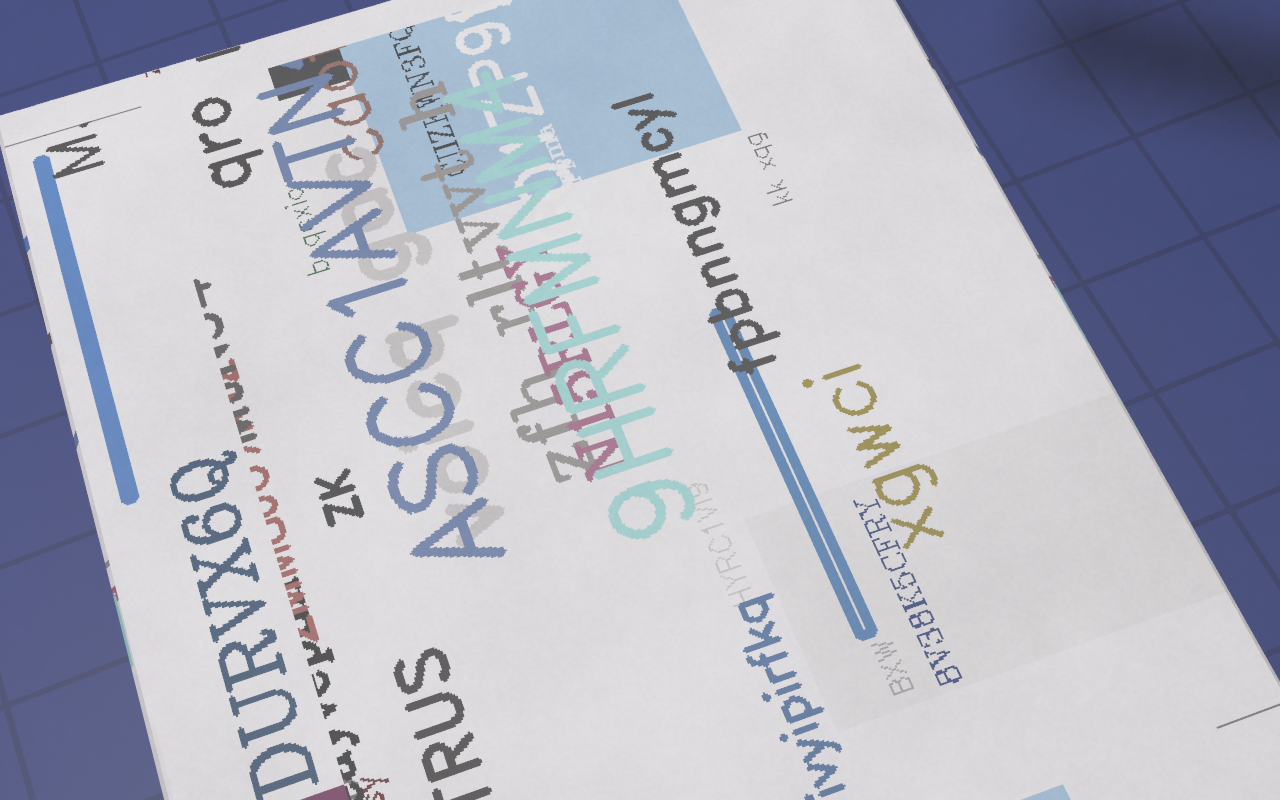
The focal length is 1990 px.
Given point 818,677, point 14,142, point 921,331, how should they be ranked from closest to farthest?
point 818,677, point 921,331, point 14,142

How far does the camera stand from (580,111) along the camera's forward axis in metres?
0.353

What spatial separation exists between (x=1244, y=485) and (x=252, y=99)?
7.55 inches

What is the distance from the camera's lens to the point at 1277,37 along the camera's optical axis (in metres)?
0.410

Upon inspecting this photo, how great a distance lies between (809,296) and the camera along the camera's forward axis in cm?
33.2

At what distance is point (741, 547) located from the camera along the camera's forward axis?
309 mm

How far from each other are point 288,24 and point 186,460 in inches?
5.27

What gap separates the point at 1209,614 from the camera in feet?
0.988

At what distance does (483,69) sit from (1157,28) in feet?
0.482

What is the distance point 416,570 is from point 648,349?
54 millimetres

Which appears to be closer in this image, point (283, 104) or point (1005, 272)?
point (1005, 272)

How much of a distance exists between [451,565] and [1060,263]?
0.143 metres

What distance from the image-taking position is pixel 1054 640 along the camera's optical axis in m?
0.300

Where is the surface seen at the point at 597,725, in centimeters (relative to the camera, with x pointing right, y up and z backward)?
(-0.6, -4.8, -29.5)

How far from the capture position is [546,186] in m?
0.345

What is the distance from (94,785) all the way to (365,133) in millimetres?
122

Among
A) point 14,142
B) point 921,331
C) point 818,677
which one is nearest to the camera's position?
point 818,677

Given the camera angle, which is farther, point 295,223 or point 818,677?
point 295,223

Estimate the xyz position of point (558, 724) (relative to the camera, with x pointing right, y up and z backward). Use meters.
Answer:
(-0.012, -0.048, -0.296)

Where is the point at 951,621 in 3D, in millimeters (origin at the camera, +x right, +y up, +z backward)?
(47, -34, -302)

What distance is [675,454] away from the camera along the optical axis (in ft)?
1.043

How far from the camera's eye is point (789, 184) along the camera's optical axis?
1.127 feet
